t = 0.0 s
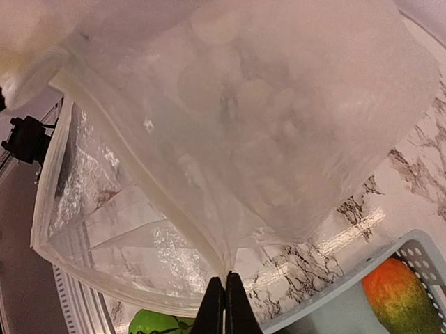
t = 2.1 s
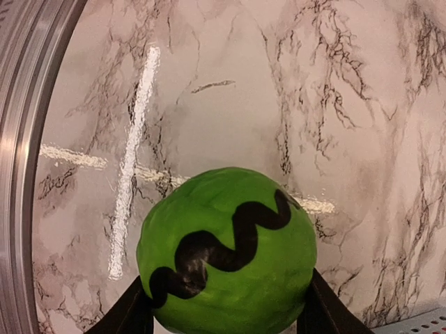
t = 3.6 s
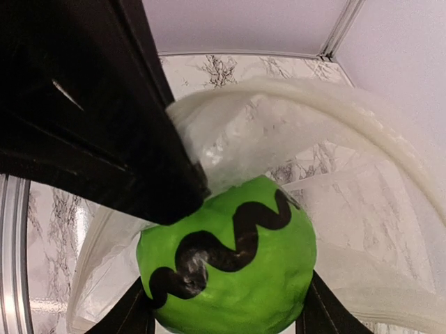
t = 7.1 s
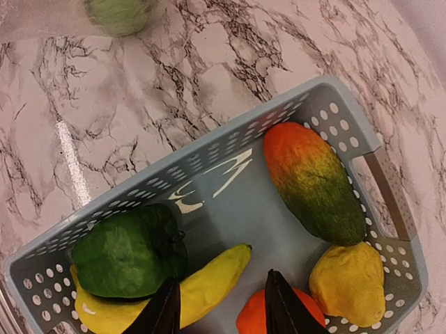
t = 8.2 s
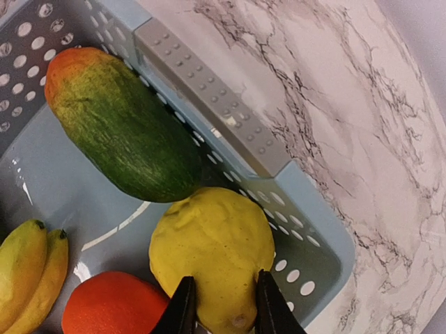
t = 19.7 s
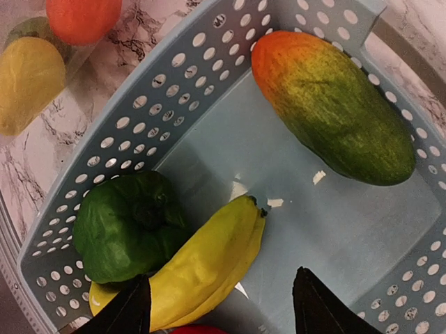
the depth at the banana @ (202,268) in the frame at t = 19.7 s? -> 0.117 m
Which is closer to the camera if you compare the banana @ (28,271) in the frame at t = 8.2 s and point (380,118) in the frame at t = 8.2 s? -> The banana @ (28,271) in the frame at t = 8.2 s
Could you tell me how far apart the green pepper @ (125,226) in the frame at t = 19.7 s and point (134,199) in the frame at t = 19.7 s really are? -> 0.021 m
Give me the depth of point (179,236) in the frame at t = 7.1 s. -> 0.180 m
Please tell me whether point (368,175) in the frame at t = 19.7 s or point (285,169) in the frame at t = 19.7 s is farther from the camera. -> Point (285,169) in the frame at t = 19.7 s
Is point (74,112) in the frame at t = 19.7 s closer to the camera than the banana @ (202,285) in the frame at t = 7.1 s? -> No
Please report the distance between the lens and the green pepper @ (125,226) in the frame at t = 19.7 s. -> 0.128 m
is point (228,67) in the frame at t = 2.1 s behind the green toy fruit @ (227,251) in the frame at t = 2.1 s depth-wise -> Yes
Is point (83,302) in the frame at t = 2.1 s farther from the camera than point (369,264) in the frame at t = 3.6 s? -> No
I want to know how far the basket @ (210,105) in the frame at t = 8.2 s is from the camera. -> 0.084 m
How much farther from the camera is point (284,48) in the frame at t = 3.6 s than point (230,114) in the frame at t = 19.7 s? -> 0.417 m
